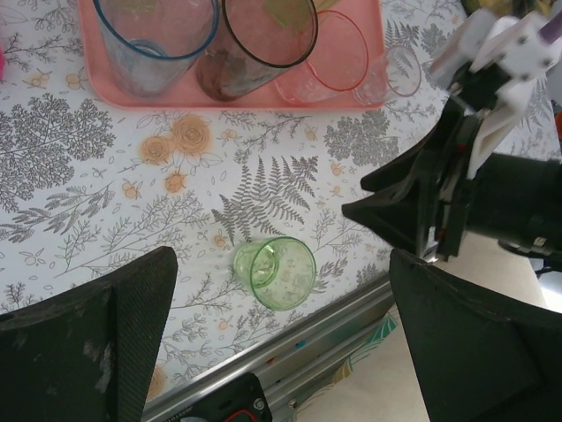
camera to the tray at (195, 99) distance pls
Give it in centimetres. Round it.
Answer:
38
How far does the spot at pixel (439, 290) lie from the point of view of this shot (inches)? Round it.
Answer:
4
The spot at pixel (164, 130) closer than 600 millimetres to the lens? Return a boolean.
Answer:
true
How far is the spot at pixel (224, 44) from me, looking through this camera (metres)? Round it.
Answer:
0.27
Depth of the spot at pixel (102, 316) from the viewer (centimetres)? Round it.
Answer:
9
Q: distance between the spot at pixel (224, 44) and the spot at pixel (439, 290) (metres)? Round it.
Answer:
0.25
